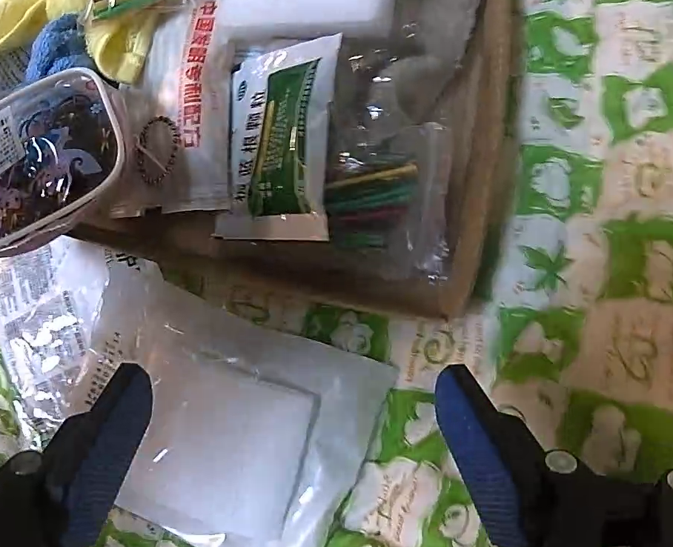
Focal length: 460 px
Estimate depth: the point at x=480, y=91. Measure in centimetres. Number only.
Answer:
19.6
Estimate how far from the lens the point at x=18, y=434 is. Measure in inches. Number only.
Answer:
8.6
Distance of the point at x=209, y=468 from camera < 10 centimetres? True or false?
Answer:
False
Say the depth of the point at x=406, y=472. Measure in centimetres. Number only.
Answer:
19.3
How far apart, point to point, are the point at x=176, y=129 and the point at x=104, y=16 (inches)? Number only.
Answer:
3.3
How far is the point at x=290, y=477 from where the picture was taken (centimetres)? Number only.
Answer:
19.7
